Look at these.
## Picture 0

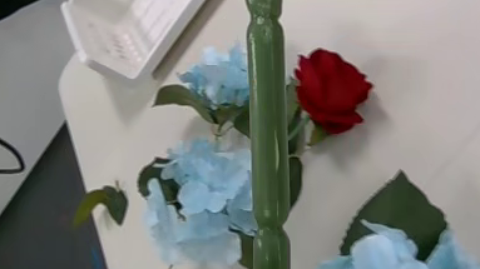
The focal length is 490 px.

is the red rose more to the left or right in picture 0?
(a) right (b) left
(a) right
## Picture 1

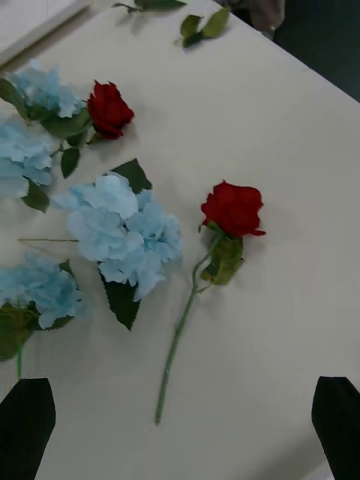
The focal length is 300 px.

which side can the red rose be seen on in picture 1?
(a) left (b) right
(a) left
